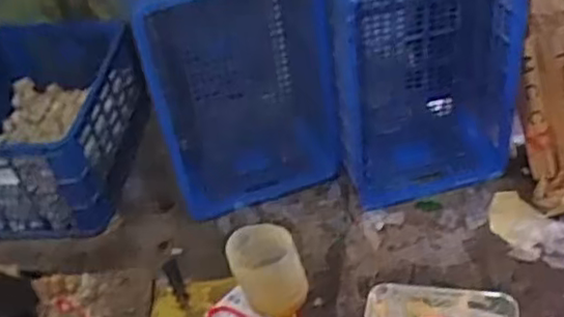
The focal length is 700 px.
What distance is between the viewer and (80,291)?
1221mm

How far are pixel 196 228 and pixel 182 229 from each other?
3.5 centimetres

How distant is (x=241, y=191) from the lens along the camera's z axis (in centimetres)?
195.1

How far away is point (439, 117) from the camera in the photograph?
2.052 metres

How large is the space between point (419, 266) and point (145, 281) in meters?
0.738

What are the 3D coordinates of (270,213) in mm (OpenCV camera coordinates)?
(-29, 144, 1812)

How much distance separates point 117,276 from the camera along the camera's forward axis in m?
1.227

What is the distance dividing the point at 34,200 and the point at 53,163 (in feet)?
0.465

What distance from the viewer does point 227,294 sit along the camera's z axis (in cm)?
118.2

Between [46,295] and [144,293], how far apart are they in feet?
0.581

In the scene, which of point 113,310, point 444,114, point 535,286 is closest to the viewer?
point 113,310

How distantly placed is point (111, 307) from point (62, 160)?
625 mm

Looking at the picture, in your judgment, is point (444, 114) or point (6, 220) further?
point (444, 114)

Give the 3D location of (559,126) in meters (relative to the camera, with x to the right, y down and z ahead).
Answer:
(0.734, -0.084, 1.819)

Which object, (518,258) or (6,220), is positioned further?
(6,220)

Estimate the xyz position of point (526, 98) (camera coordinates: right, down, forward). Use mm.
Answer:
(659, -161, 1869)

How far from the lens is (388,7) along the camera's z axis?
6.215 ft

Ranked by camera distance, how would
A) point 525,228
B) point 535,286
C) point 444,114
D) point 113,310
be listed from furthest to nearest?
point 444,114
point 525,228
point 535,286
point 113,310

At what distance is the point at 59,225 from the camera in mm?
1848

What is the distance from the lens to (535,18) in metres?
1.787

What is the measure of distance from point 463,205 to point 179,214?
75.1 centimetres

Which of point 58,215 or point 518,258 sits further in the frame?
point 58,215

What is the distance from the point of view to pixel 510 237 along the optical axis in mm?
1713
